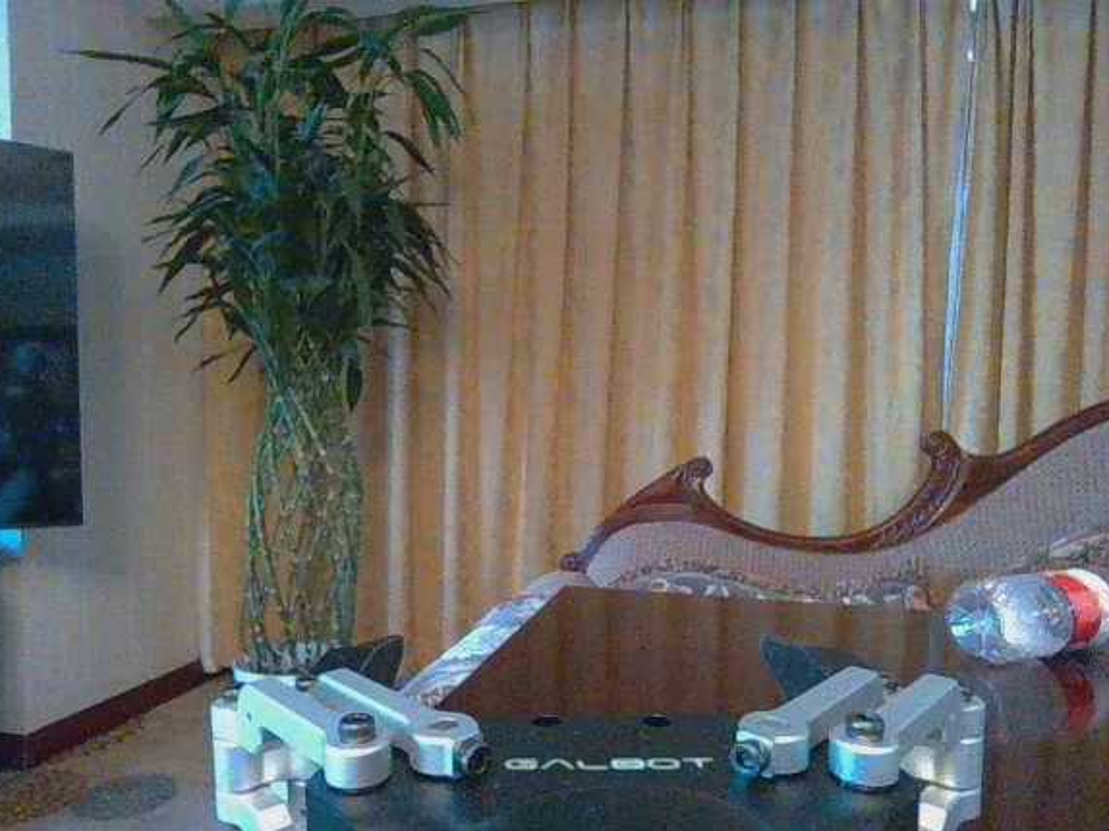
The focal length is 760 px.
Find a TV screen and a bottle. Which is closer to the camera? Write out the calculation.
TV screen: pixel (0, 329), depth ≈ 182.6 cm
Bottle: pixel (1046, 609), depth ≈ 54.7 cm
Compare the depths: 54.7 < 182.6
Closer to the camera: bottle
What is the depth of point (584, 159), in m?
2.453
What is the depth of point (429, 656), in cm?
260.9
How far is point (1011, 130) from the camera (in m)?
2.191
